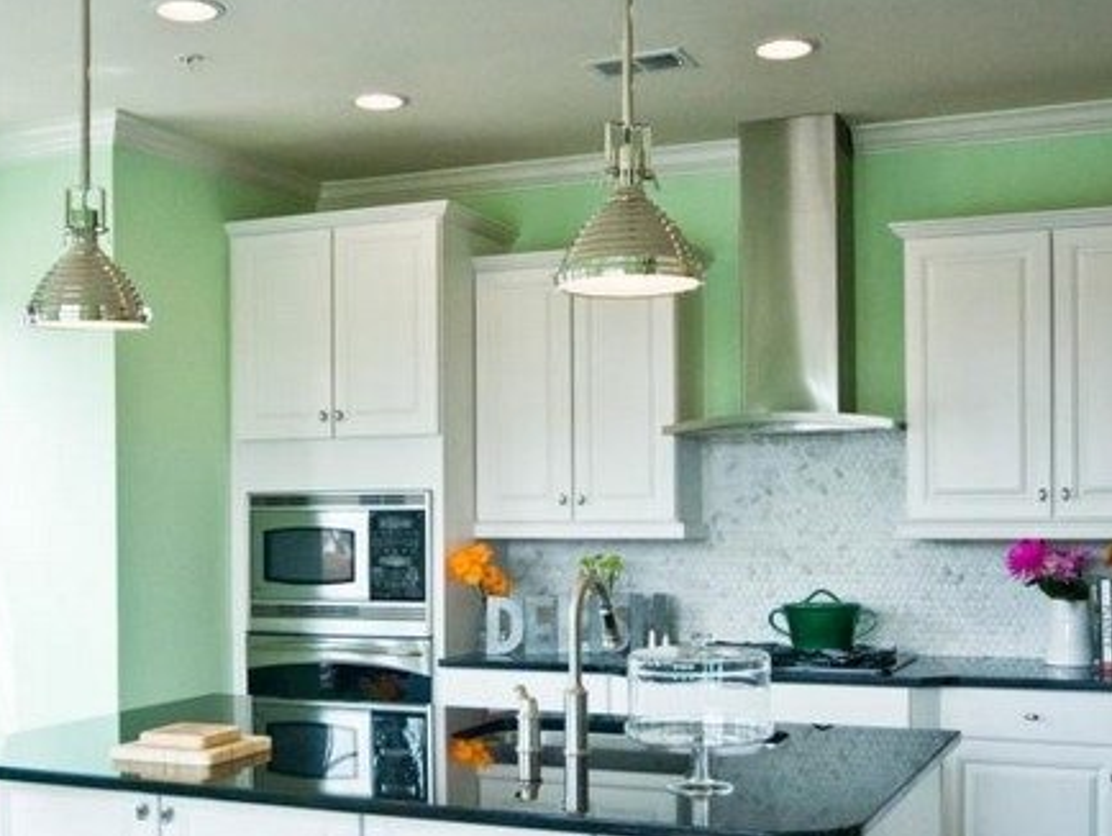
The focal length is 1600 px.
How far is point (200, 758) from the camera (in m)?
3.189
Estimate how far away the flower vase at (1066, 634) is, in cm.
491.8
